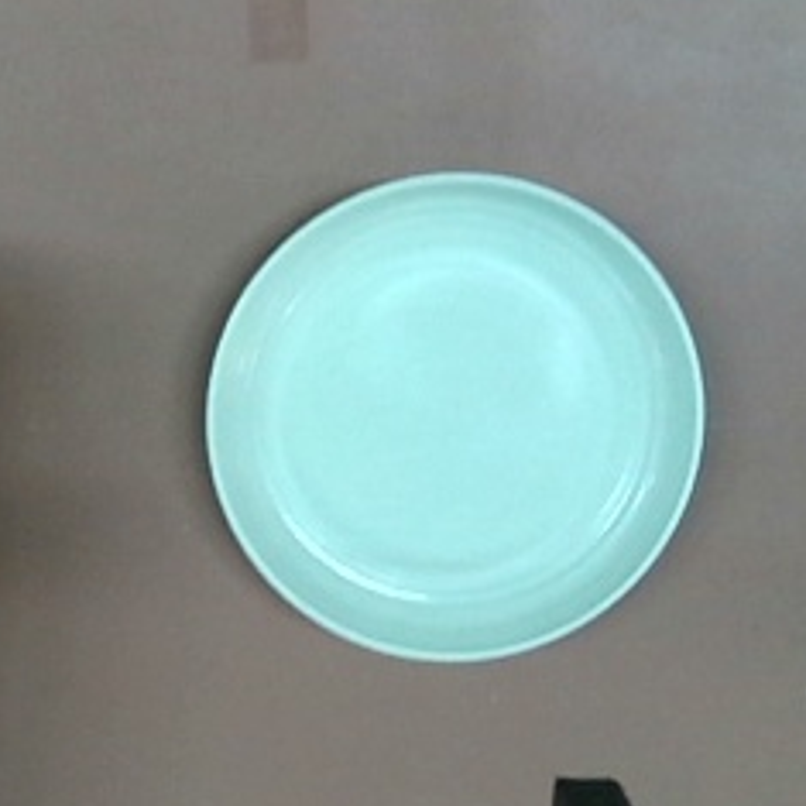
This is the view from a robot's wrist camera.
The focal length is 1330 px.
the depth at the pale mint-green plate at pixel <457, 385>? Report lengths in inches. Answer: approximately 21.6 in
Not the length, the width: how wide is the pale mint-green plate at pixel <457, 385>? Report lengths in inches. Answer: approximately 7.8 in
